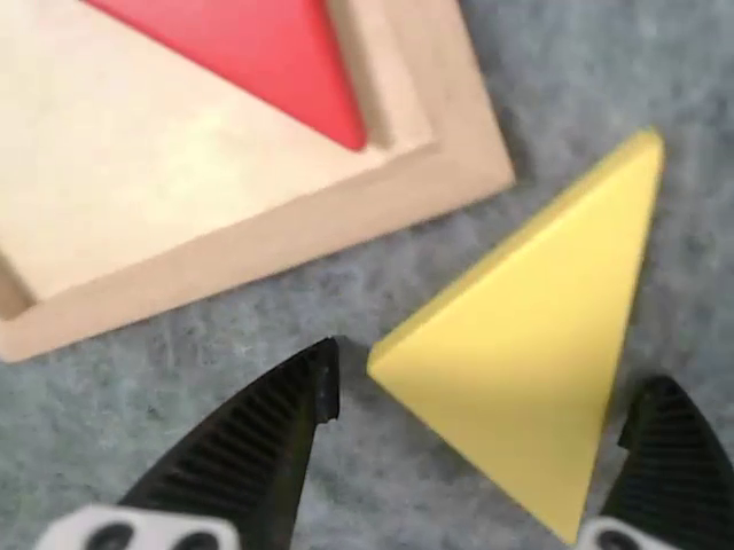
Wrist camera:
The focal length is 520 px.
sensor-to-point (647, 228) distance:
105 mm
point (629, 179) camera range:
91 mm
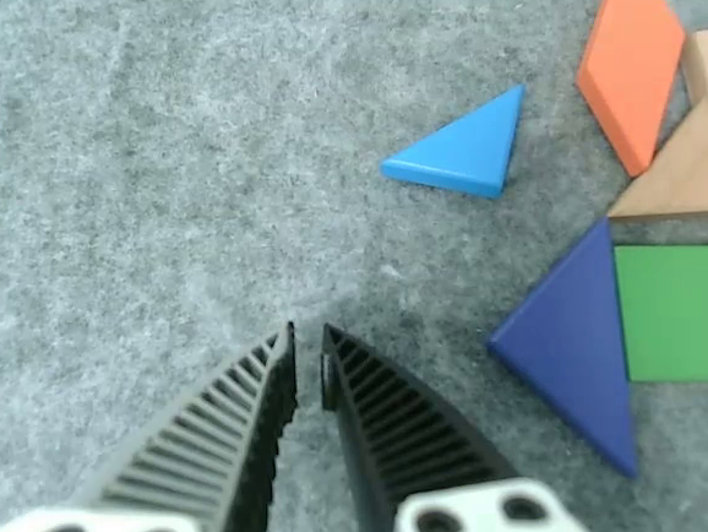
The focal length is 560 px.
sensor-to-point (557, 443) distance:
150 mm
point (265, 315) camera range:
156 mm
